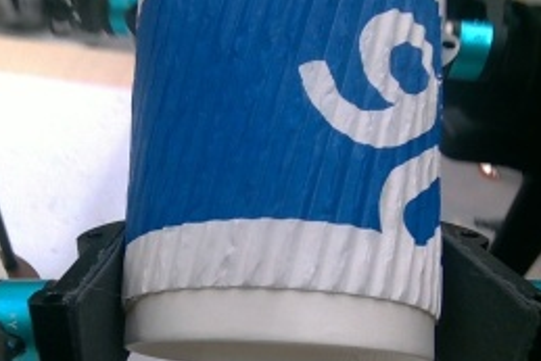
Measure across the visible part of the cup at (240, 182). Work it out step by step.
True span ≈ 5.7 cm
Edges: (131, 181), (440, 184)
Span in the image = sqrt((440 - 131)^2 + (184 - 181)^2) = 309 px
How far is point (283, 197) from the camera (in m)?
0.07
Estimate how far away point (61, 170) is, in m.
0.38
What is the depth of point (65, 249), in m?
0.33
